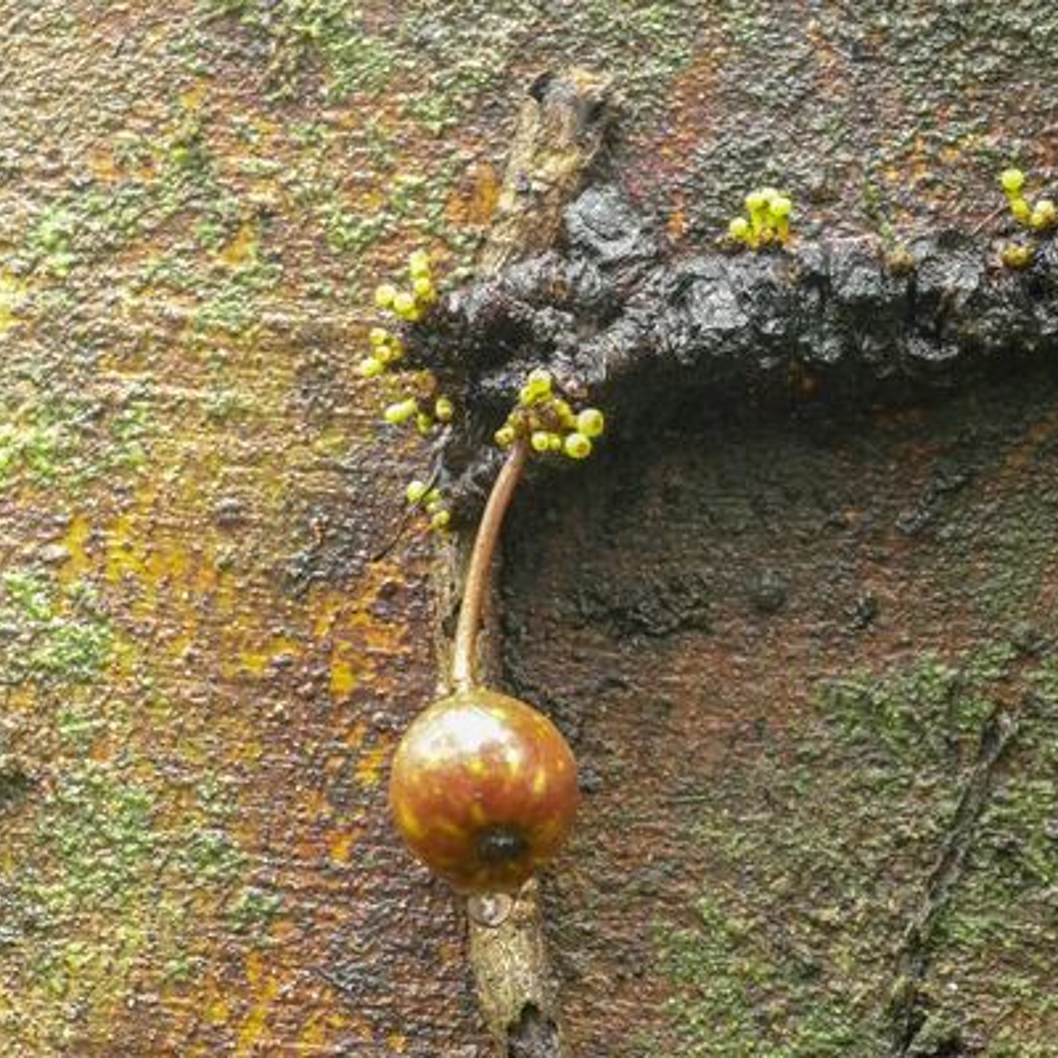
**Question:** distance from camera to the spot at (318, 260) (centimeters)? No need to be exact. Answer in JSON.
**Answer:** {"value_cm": 43}

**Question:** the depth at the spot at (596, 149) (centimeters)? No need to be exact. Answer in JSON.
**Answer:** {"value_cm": 42}

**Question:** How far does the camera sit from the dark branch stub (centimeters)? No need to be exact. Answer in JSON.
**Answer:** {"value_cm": 40}

